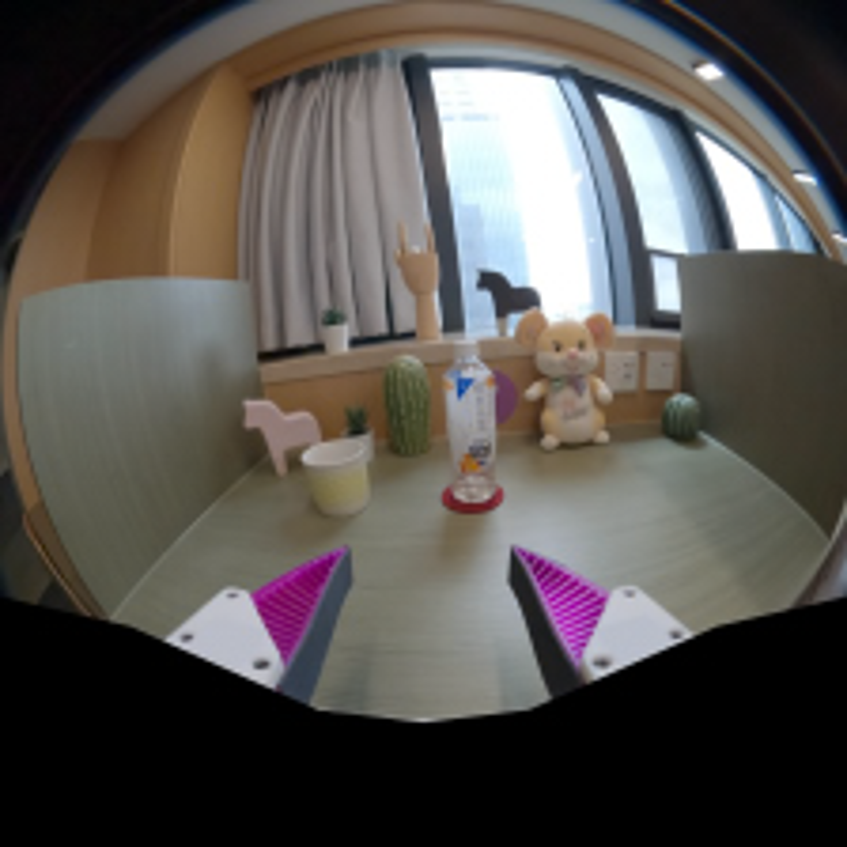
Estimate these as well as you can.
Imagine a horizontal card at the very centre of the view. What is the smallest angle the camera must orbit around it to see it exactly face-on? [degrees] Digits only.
72
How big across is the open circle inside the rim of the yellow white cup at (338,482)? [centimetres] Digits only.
8.6
